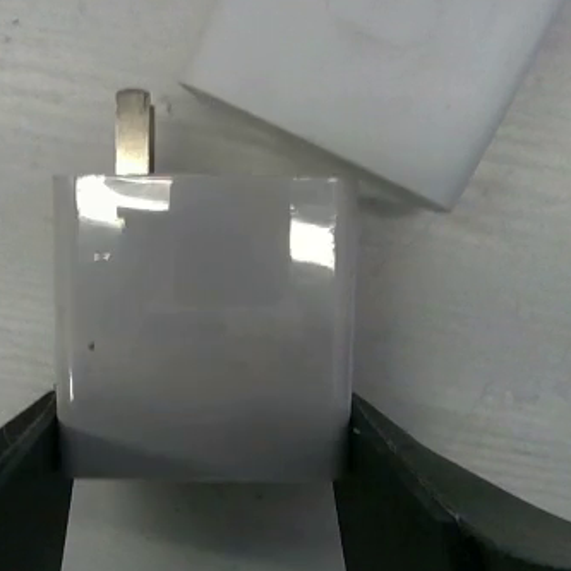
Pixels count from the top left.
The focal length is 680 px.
If the wrist camera were aimed at the white block at (395, 26), which way should it pan to aim at the white plug, left or right?
Left
Someone meant to say 'the right one' of the white block at (395, 26) and the white plug, as the camera sees them, but said 'the left one' by mistake. Which did they intend, the white block at (395, 26) or the white plug?
The white block
If you convert top-origin pixel y to y-up coordinates using y' = height - y, which has the larger y', the white block at (395, 26) or the white plug?
The white block
